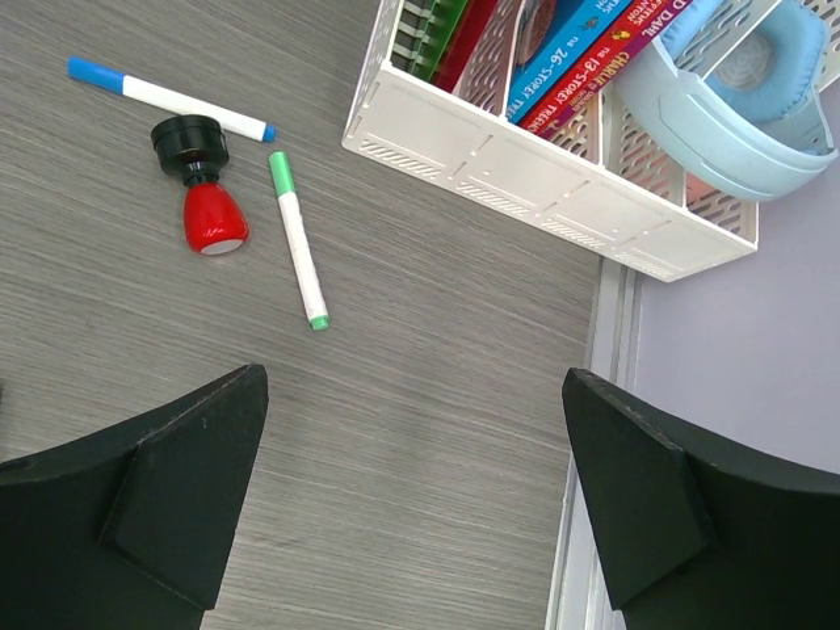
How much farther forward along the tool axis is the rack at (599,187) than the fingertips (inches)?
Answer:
approx. 8.7 inches
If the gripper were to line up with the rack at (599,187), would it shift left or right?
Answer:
right
